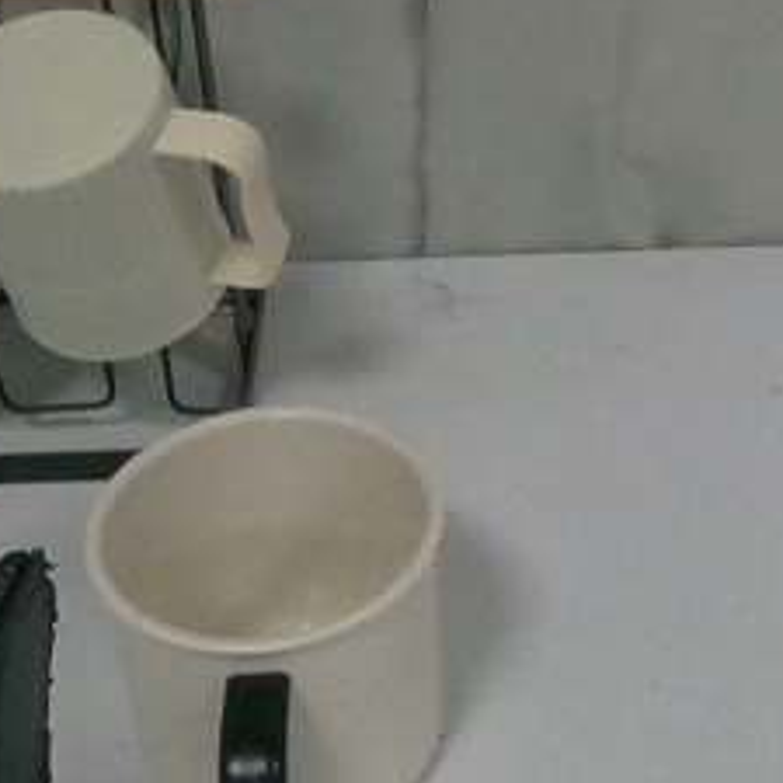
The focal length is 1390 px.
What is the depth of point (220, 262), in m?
0.476
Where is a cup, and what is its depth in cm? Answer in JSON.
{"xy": [259, 555], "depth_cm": 43.0}
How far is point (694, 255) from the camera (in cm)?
63.7
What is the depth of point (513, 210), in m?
0.620
